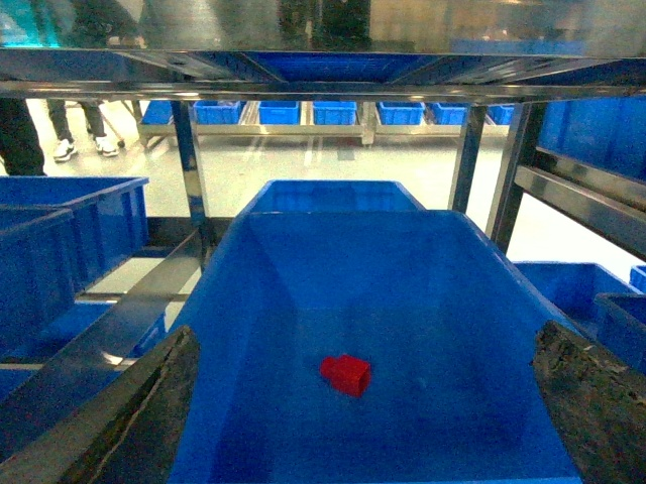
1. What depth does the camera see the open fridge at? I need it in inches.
not found
2. Answer this for the image: the red block closer to the camera than point <609, 229>?
yes
